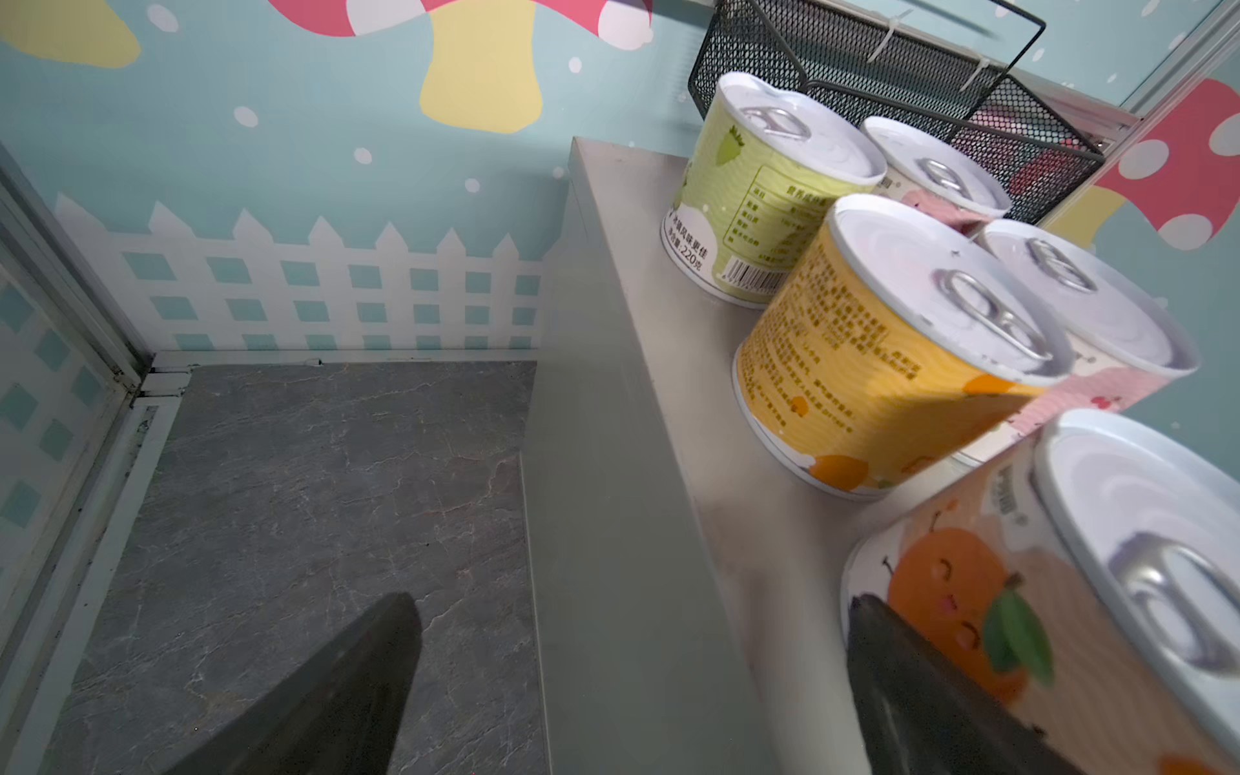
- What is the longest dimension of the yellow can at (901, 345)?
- Around 9.5 cm long.
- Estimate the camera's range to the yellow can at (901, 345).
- The yellow can at (901, 345) sits about 10.8 cm away.
